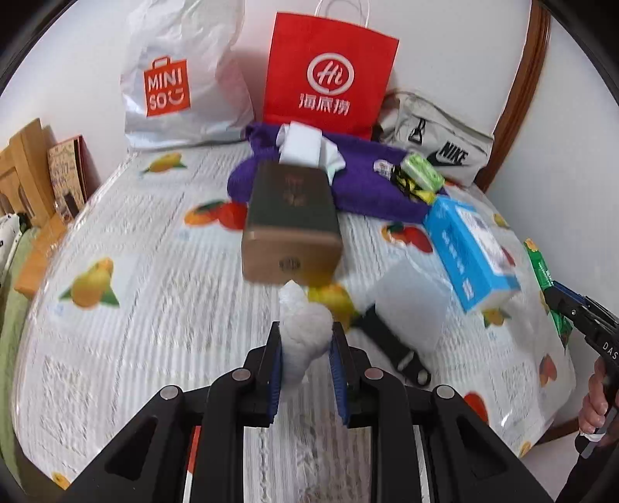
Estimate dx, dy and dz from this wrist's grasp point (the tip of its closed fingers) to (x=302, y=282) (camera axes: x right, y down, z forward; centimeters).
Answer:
(-0.2, -2.2, 8.7)

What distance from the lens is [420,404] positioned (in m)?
0.063

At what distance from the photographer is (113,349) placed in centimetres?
14.5

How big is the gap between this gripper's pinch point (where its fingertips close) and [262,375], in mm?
57

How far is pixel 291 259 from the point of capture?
7.54 inches

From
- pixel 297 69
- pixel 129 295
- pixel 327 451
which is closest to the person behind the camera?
pixel 327 451

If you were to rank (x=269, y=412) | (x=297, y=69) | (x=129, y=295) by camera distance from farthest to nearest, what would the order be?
(x=297, y=69), (x=129, y=295), (x=269, y=412)

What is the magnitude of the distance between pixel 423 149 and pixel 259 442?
0.566 m

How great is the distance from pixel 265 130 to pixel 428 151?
0.350 m

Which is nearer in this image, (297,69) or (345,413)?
(345,413)

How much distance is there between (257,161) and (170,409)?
11.33 inches

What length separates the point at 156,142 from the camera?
326 mm

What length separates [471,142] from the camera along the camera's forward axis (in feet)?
1.372

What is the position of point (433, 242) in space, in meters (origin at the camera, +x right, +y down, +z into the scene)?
(0.183, -0.038, 0.303)

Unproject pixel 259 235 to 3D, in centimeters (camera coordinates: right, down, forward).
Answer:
(-3.4, -2.5, 17.2)

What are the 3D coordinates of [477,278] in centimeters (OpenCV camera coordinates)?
(19.5, 1.1, 21.8)

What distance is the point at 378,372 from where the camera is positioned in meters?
0.075

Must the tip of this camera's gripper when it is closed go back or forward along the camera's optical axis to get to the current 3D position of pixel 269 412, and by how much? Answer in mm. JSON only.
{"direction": "back", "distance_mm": 67}

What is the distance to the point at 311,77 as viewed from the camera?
324mm

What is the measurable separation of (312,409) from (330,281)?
0.115m

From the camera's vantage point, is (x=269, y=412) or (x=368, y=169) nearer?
(x=269, y=412)

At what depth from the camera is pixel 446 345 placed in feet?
0.678

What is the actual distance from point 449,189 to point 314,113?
1.133 feet

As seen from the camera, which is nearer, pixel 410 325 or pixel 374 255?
pixel 410 325

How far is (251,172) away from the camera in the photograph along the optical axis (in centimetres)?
25.8

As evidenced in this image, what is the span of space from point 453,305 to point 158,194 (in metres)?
0.409

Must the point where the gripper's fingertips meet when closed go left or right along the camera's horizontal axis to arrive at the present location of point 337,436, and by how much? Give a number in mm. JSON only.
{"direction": "right", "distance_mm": 24}
